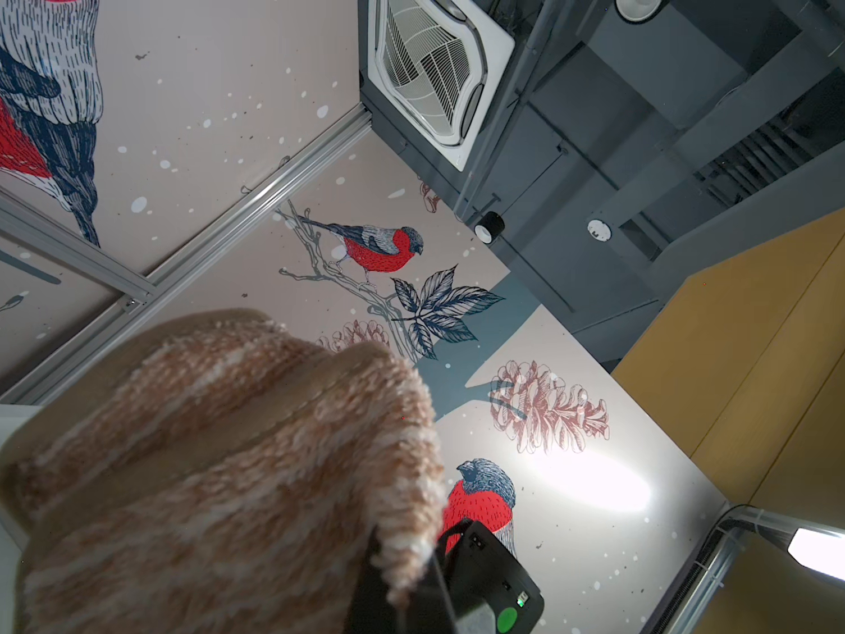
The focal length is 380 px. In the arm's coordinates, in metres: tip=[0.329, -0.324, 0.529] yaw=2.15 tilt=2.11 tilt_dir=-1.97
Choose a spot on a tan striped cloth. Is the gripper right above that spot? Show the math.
Tan striped cloth: pixel (201, 483)
Going straight down, the gripper lands at: (335, 631)
Offset right in the picture ≈ -0.047 m
Offset up in the picture ≈ -0.001 m
Picture right, in the arm's axes = (cos(yaw), sin(yaw)) = (cos(2.15), sin(2.15)) = (-0.547, 0.837)
Picture up, in the arm's axes = (-sin(yaw), cos(yaw)) = (-0.837, -0.547)
Move = offset right * picture right + offset up * picture up = -0.047 * (-0.547, 0.837) + (-0.001) * (-0.837, -0.547) = (0.027, -0.039) m
Goal = tip + move = (0.329, -0.324) + (0.027, -0.039) = (0.356, -0.363) m
Distance to move = sqrt(0.027^2 + (-0.039)^2) = 0.047 m
Lined up (within 0.02 m)? 0.047 >= 0.02, so no
